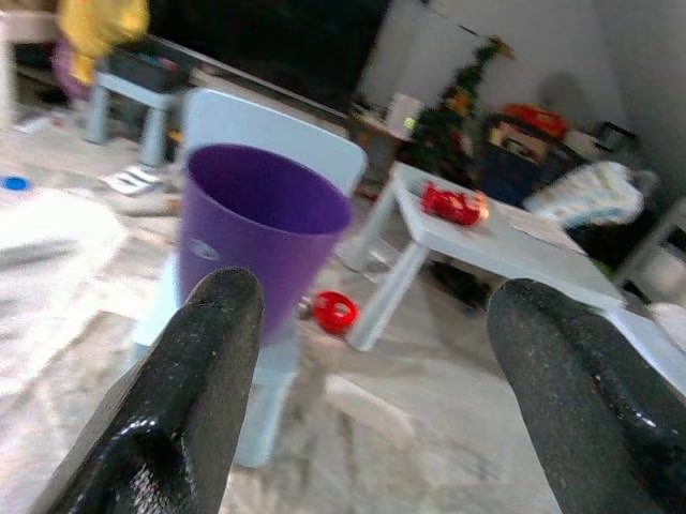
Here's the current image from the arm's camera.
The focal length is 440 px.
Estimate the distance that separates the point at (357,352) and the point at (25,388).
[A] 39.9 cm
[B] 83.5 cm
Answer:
B
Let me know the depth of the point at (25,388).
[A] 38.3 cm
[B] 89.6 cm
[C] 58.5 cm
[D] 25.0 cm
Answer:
B
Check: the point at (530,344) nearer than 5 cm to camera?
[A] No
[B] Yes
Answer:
A
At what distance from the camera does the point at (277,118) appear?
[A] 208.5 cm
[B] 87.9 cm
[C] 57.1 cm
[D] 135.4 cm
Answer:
B
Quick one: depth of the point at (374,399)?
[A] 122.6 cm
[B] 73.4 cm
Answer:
A
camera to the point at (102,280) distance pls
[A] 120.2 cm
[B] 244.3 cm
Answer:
A
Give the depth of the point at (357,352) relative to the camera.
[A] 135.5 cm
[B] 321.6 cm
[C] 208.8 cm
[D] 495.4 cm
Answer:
A
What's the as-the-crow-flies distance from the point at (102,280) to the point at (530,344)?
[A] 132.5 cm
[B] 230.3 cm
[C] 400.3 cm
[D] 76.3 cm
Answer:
A
